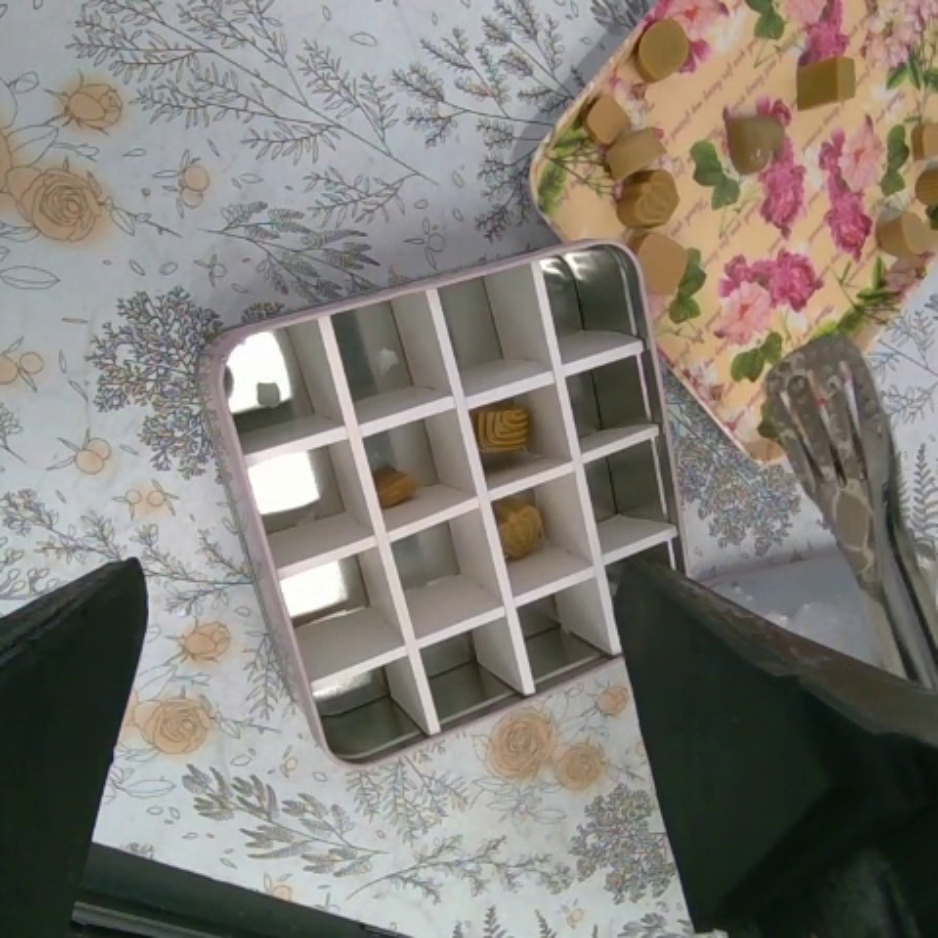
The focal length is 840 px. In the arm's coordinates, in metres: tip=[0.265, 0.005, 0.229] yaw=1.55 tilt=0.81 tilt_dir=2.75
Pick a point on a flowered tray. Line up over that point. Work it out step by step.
Flowered tray: pixel (790, 278)
Where the gripper would land: (203, 456)
Offset right in the image: about 0.304 m
Offset up in the image: about 0.084 m
Image right, in the arm's axes = (cos(yaw), sin(yaw)) = (cos(1.55), sin(1.55)) = (0.021, 1.000)
Image up, in the arm's axes = (-sin(yaw), cos(yaw)) = (-1.000, 0.021)
Move = offset right * image right + offset up * image up = 0.304 * (0.021, 1.000) + 0.084 * (-1.000, 0.021) = (-0.078, 0.306) m
Goal = tip + move = (0.265, 0.005) + (-0.078, 0.306) = (0.187, 0.311) m
Length of the move = sqrt((-0.078)^2 + 0.306^2) = 0.316 m
Lined up to begin with (within 0.02 m)? 0.316 >= 0.02, so no
